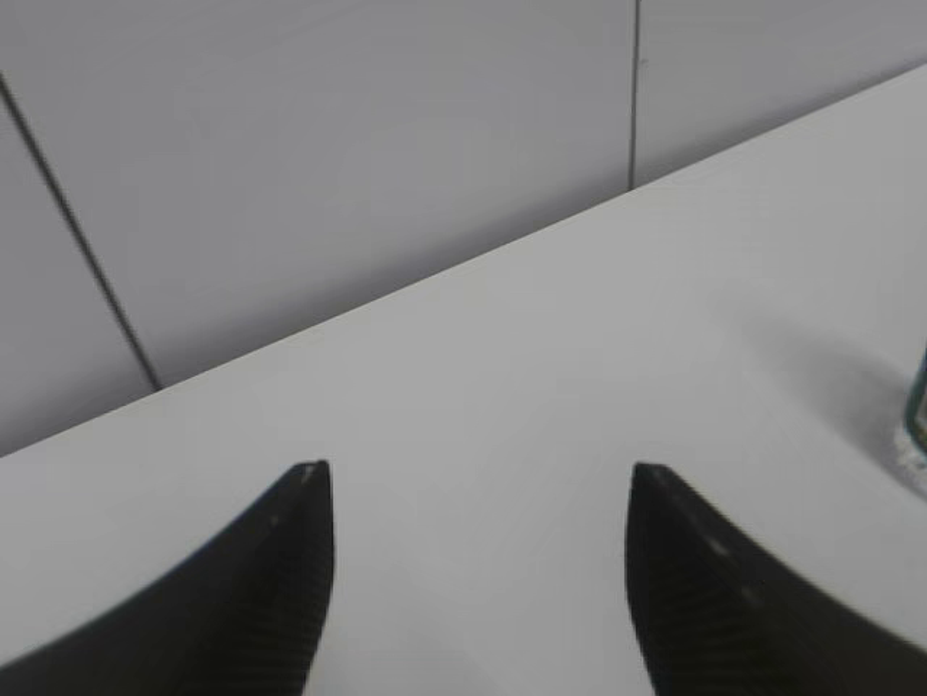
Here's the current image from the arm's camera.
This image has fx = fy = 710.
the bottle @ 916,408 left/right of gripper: right
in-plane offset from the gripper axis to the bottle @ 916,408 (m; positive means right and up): 0.20, -0.08
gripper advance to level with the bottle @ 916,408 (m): 0.19
